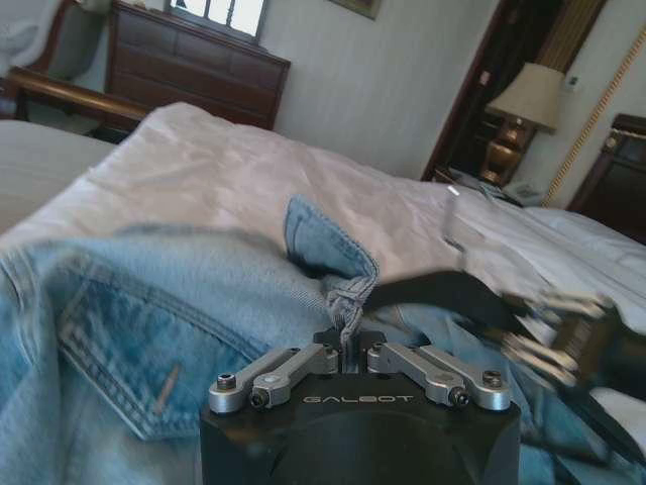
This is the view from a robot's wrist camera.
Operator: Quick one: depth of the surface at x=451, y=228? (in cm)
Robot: 117.8cm
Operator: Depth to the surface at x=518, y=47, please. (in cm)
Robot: 323.9cm
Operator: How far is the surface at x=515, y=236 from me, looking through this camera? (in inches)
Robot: 46.7in
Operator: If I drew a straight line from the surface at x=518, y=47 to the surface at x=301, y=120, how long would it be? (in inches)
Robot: 74.0in
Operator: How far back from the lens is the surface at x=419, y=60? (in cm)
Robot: 339.5cm
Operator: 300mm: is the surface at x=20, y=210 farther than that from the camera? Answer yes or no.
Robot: Yes
